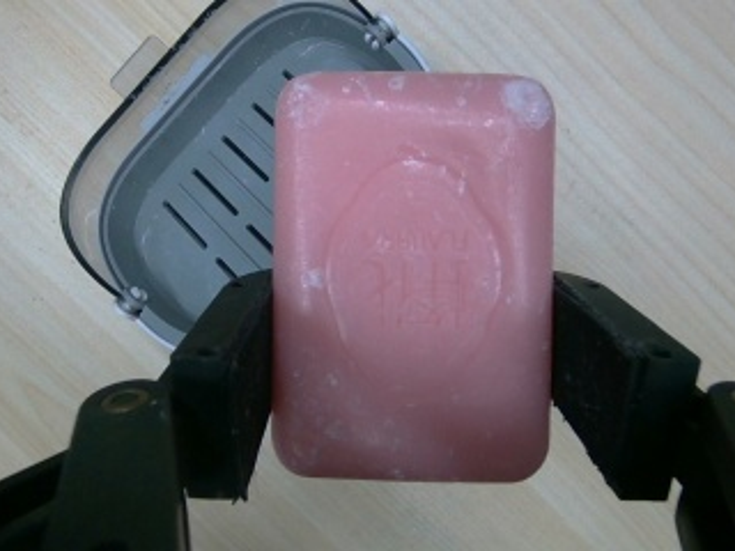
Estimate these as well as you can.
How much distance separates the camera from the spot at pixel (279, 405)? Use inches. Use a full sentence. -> The image puts the spot at pixel (279, 405) at a depth of 3.5 inches.
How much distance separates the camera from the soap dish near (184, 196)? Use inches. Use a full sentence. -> The image puts the soap dish near (184, 196) at a depth of 7.3 inches.
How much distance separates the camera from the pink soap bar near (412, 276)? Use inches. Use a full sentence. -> The image puts the pink soap bar near (412, 276) at a depth of 3.4 inches.
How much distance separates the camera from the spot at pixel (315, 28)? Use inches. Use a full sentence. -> The image puts the spot at pixel (315, 28) at a depth of 6.8 inches.
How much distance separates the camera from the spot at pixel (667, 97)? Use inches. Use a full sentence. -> The image puts the spot at pixel (667, 97) at a depth of 8.3 inches.
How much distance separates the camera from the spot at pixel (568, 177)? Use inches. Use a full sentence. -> The image puts the spot at pixel (568, 177) at a depth of 8.4 inches.
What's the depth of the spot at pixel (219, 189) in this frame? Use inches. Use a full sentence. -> The spot at pixel (219, 189) sits 7.2 inches from the camera.
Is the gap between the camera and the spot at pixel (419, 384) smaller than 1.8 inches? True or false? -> False
